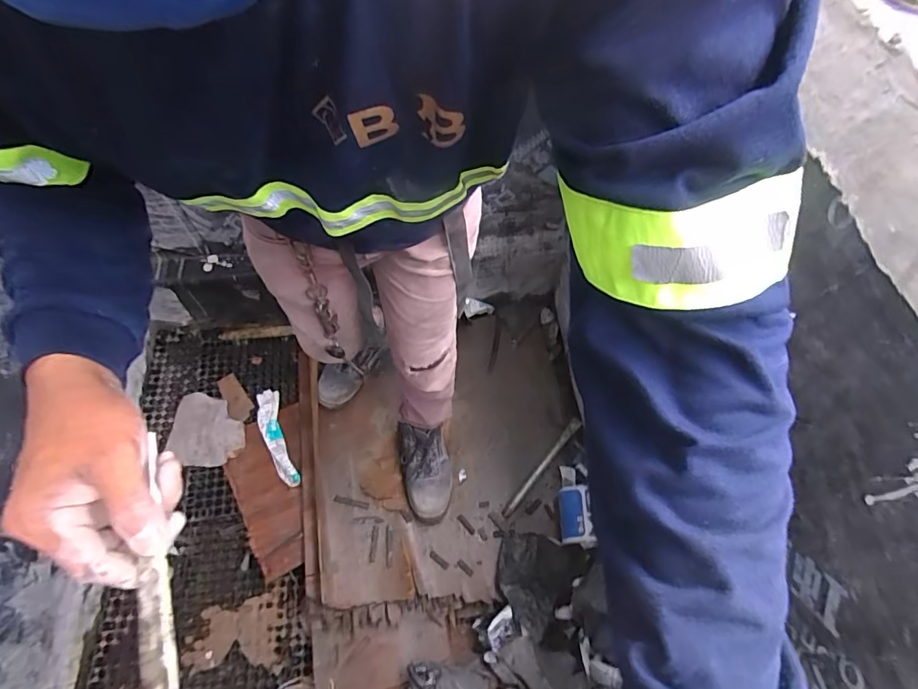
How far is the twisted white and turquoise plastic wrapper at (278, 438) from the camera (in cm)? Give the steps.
Edge pixels: (265, 390), (290, 487)
Real span ≈ 26.2 cm
Span in pixels = √((290 - 265)² + (487 - 390)²) = 100 px
Focal length ≈ 490 px
Distance from the camera = focal length × real span / span in pixels = 490 × 26.2 / 100 = 128.4 cm
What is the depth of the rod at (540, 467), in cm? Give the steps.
Edge pixels: (578, 420), (504, 518)
Real span ≈ 31.4 cm
Span in pixels = √((578 - 504)² + (518 - 420)²) = 123 px
Distance from the camera = focal length × real span / span in pixels = 490 × 31.4 / 123 = 125.1 cm
